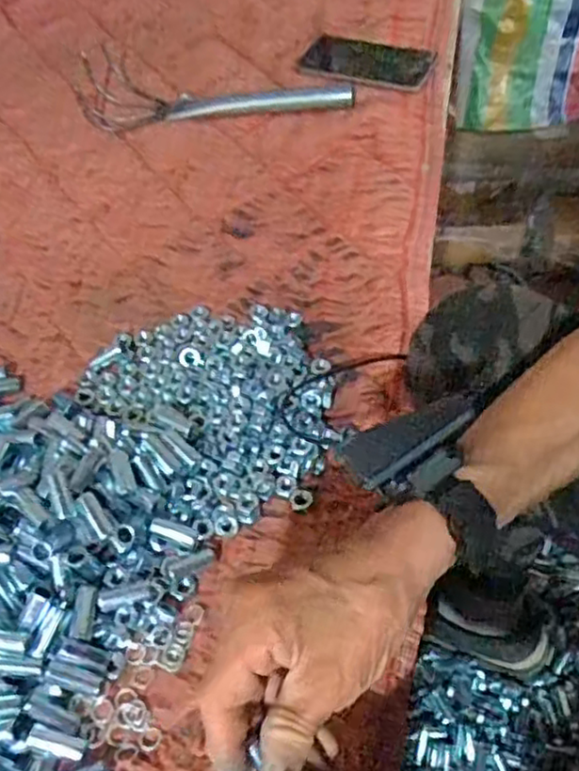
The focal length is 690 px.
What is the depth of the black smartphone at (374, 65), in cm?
80.4
